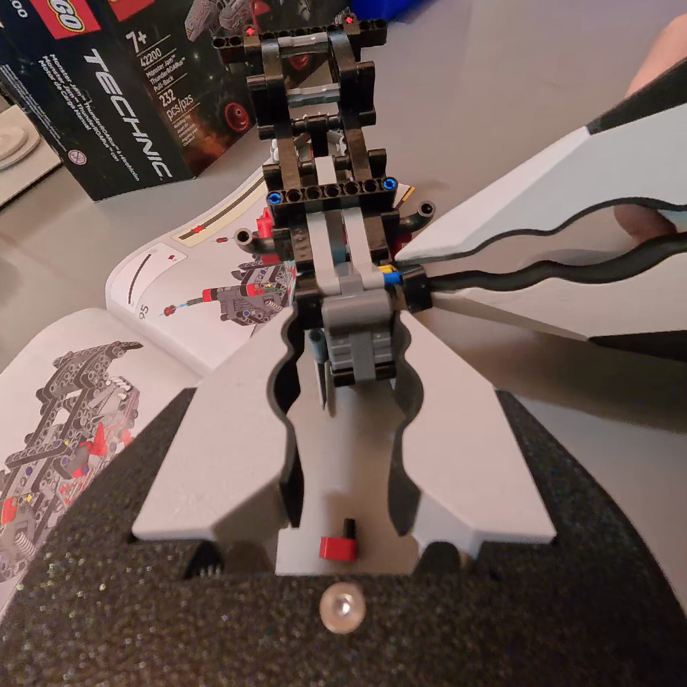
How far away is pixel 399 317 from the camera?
0.13m

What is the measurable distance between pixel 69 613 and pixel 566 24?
0.52m

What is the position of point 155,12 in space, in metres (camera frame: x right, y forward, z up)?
(-0.121, 0.246, 0.212)

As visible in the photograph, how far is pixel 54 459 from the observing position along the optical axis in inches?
7.40

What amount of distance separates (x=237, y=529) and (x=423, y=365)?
62mm

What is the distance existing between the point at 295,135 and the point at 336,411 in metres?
0.14

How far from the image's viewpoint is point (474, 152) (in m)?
0.28

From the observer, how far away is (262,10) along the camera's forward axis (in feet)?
1.01

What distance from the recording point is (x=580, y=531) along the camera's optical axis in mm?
62

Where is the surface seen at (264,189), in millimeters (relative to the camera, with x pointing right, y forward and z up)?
(-61, 294, 119)

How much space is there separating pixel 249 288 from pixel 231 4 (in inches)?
8.96

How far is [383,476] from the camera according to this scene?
0.558 ft

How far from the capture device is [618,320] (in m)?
0.12

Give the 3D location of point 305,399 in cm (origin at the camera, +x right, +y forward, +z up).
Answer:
(-2.0, 19.6, -3.0)

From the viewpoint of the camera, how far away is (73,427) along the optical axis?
194mm

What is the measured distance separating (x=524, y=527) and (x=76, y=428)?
0.22 m

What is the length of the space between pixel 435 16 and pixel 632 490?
1.598ft

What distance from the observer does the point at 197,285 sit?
23.1 cm
